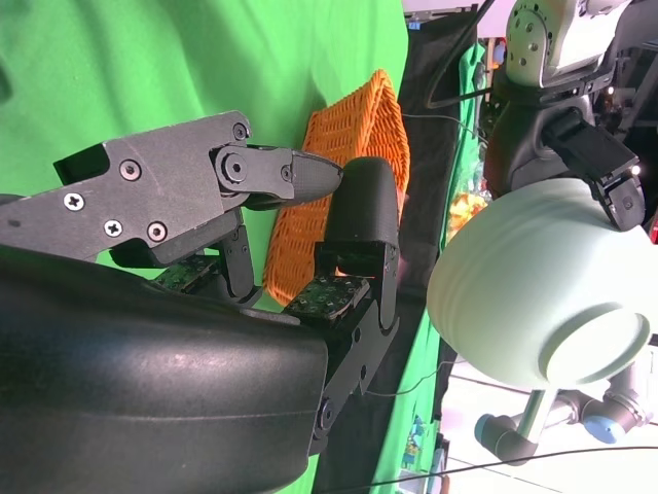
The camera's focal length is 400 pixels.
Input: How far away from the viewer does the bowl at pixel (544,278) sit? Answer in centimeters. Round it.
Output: 28
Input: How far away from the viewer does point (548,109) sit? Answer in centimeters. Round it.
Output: 29
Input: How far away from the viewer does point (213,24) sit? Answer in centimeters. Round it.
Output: 29
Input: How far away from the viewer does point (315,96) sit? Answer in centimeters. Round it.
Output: 45
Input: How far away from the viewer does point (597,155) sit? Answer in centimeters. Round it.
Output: 28
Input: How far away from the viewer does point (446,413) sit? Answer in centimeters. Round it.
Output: 169
